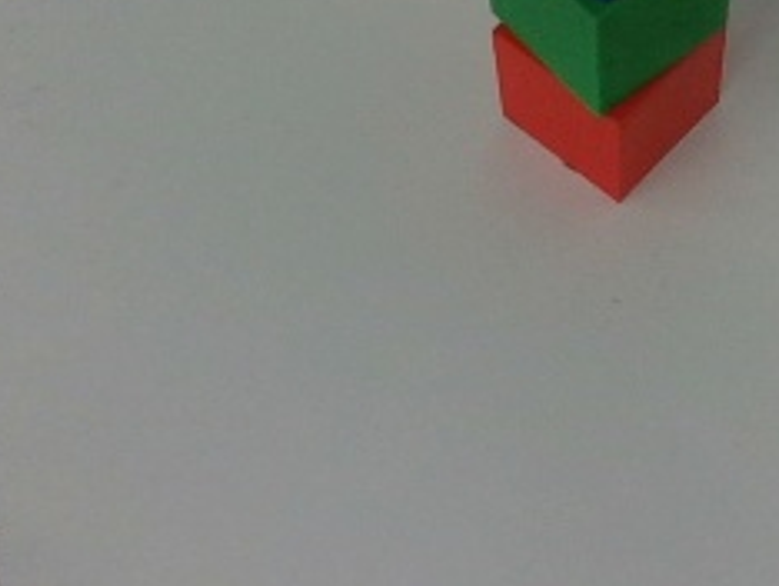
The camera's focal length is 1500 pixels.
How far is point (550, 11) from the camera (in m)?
0.409
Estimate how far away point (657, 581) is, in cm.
40.9
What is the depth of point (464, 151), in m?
0.476
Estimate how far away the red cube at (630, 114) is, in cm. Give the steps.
Actual size ≈ 6.1 cm
Edge pixels: (503, 113), (699, 116)
Size in the image = √((699 − 503)² + (116 − 113)²) = 196 px
Depth = focal length × actual size ÷ size in the image = 1500 × 6.1 ÷ 196 = 46.7 cm
